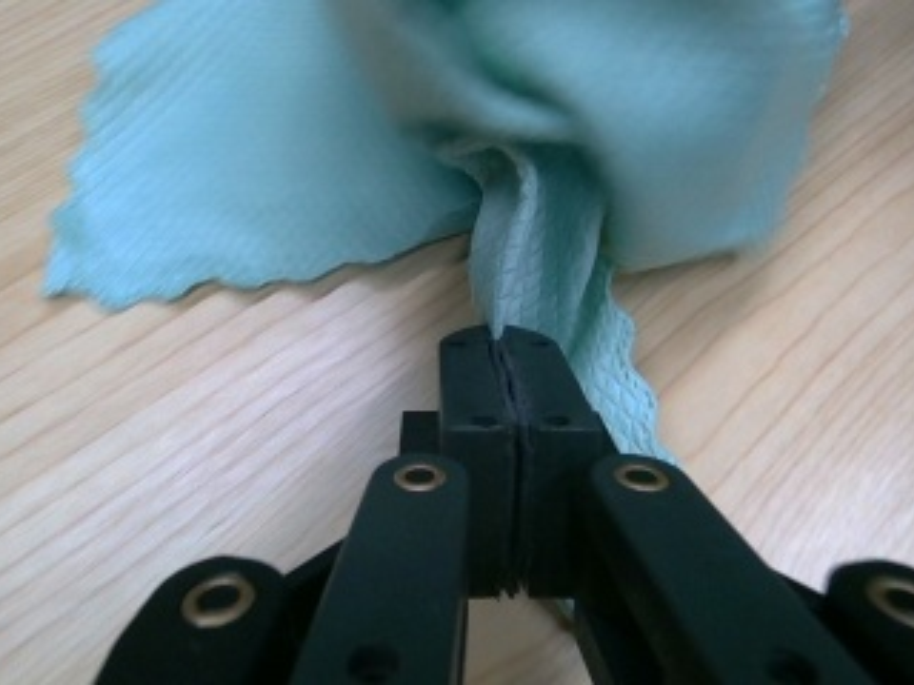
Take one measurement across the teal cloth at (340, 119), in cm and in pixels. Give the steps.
Physical span ≈ 15.9 cm
Edges: (97, 53), (767, 236)
Span in the image = √((767 - 97)² + (236 - 53)²) = 695 px
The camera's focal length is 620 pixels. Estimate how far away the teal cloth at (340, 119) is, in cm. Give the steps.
Depth = focal length · physical span / span in the image = 620 · 15.9 / 695 = 14.2 cm
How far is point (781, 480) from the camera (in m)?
0.11
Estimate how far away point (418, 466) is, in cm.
7.3
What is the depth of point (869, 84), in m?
0.15
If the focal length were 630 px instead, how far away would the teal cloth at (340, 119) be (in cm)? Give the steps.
Depth = focal length · physical span / span in the image = 630 · 15.9 / 695 = 14.4 cm
